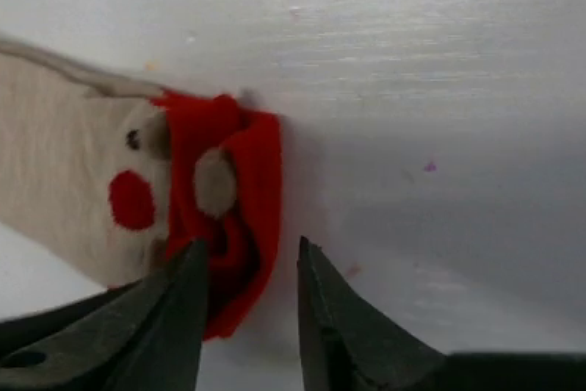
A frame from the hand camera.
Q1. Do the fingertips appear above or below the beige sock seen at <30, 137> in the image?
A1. Below.

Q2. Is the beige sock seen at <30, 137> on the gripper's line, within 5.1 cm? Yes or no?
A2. no

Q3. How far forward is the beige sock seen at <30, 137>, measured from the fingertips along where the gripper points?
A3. 7.4 cm forward.

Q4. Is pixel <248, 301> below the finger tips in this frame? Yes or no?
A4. Yes.

